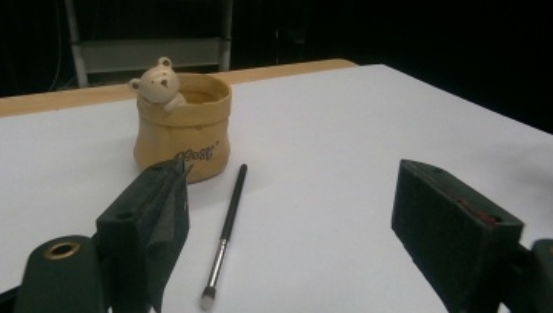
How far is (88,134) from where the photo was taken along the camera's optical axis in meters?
0.33

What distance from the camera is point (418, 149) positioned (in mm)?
420

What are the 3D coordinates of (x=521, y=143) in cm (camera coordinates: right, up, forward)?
(33.8, 1.8, 47.6)

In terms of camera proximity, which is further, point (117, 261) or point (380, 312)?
point (380, 312)

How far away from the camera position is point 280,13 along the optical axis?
7.650 ft

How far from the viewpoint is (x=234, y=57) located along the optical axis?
7.696 feet

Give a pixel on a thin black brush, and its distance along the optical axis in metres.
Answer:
(223, 235), 0.243 metres

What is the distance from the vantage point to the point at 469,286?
0.07m

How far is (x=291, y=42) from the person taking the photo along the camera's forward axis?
2.14 metres

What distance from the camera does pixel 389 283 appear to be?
238 millimetres

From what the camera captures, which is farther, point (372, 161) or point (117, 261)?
point (372, 161)

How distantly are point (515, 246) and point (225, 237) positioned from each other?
0.20 metres

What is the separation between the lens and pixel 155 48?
1.67 m

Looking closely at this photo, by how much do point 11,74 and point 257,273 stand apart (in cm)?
157.3

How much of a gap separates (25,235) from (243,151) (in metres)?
0.20

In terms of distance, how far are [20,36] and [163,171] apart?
71.85 inches

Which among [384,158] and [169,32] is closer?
[384,158]

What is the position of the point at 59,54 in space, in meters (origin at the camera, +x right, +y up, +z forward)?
(-1.038, 0.488, 1.543)
